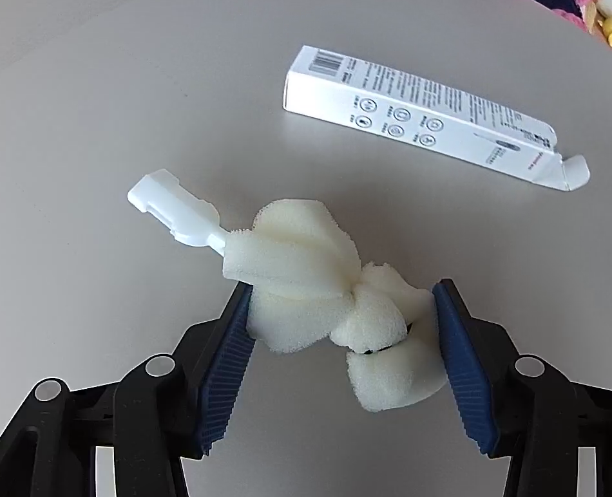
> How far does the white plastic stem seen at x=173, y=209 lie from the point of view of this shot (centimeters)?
12.4 centimeters.
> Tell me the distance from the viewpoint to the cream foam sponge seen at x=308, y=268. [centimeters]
10.4 centimeters.
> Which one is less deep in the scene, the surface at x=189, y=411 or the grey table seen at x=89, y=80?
The surface at x=189, y=411.
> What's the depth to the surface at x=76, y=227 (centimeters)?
15.2 centimeters.
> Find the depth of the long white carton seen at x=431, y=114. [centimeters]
17.3 centimeters.
